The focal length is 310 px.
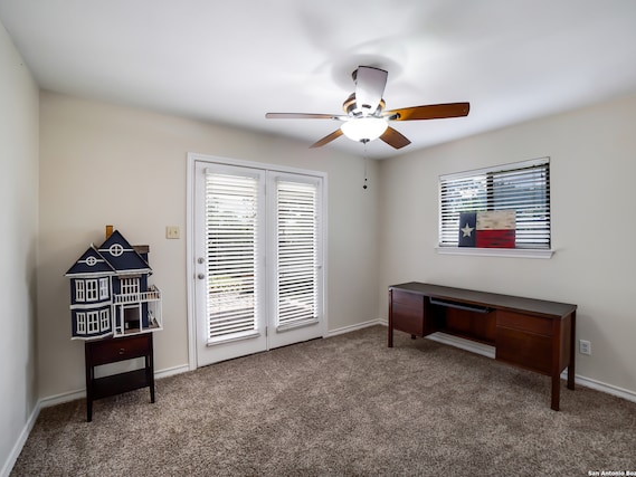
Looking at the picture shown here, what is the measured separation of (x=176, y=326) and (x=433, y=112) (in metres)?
2.80

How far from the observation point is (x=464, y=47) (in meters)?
1.81

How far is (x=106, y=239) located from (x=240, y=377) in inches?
63.4

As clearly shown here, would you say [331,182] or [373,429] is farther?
[331,182]

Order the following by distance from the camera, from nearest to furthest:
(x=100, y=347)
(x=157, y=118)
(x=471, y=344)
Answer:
1. (x=100, y=347)
2. (x=157, y=118)
3. (x=471, y=344)

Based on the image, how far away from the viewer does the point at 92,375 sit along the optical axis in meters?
2.23

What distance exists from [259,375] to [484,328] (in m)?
2.33

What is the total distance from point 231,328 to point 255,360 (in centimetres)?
40

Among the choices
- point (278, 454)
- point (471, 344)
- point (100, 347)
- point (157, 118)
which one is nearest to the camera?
point (278, 454)

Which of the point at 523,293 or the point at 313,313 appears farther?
the point at 313,313

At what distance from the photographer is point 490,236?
3248 millimetres

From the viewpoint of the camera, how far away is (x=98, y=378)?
2555 mm

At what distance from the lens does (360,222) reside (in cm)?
426

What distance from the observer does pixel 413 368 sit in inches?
118

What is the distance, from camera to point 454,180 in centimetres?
357

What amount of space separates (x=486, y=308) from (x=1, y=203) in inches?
142

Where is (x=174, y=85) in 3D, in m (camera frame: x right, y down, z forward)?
(-1.05, -1.13, 2.33)

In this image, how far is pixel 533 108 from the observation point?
262 centimetres

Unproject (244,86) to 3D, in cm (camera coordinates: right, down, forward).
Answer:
(-55, -114, 234)

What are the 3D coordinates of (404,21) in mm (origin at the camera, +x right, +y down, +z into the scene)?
(448, -1124, 1596)

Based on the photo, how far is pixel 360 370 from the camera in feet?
9.72

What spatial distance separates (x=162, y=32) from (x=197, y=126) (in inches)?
52.3

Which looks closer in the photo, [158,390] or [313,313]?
[158,390]
